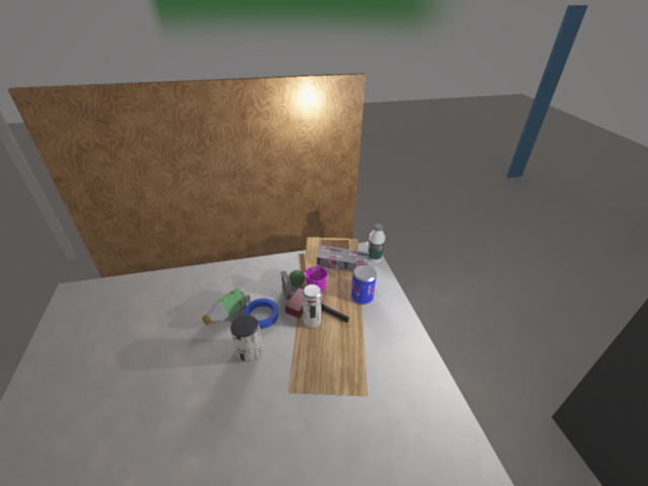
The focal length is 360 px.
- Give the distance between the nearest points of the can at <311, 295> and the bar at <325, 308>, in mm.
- 29 millimeters
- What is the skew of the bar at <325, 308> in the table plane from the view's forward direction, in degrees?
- 58 deg
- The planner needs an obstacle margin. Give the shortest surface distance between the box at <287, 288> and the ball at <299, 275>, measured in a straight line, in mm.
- 11 millimeters
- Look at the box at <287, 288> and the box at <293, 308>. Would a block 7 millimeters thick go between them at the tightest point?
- Yes
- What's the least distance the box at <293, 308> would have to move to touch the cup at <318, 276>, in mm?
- 11 millimeters
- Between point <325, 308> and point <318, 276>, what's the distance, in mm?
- 124 millimeters
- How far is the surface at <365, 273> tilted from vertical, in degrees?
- 89 deg
